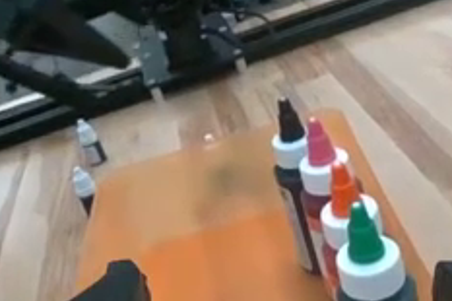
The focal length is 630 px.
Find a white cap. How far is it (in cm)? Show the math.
Location: (371, 282)
Edges: (340, 277), (403, 264)
Apparent size = sqrt((403 - 340)^2 + (277 - 264)^2) = 64 px
Physical size: about 2.6 cm
Distance from the camera = focal length * physical size / apparent size = 630 * 2.6 / 64 = 25.6 cm
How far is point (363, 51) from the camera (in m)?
0.711
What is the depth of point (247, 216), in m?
0.496
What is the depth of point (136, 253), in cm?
49.6
